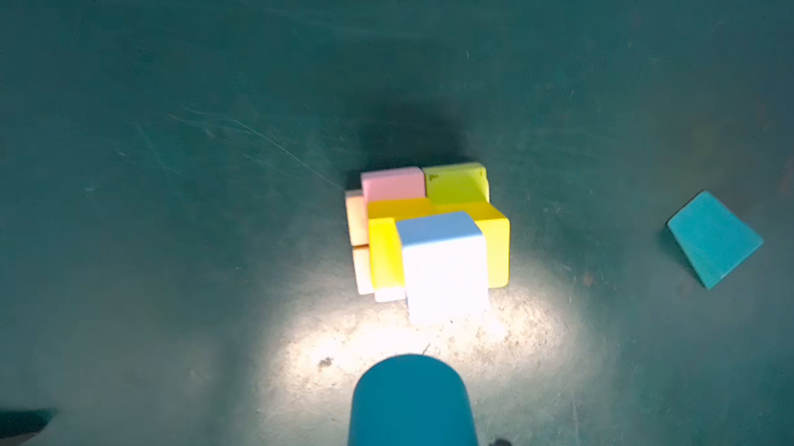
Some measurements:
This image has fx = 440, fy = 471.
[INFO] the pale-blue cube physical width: 32 mm
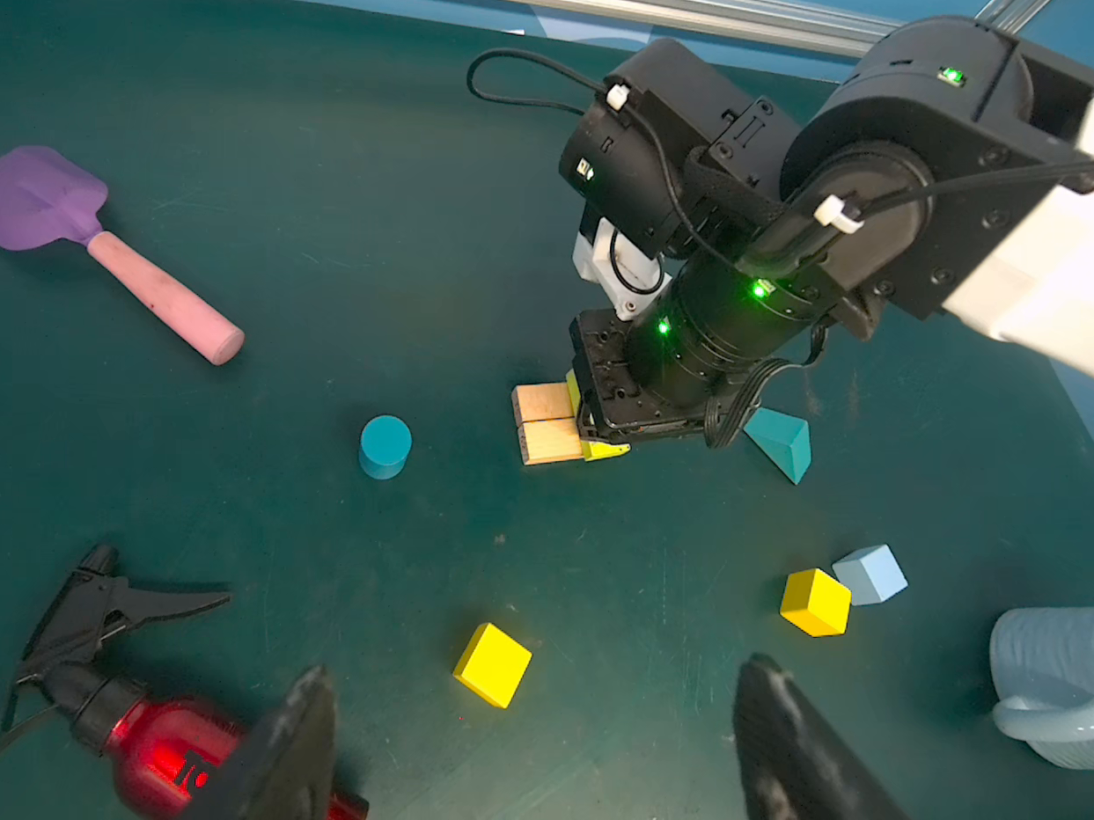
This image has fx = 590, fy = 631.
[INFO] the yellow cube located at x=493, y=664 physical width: 35 mm
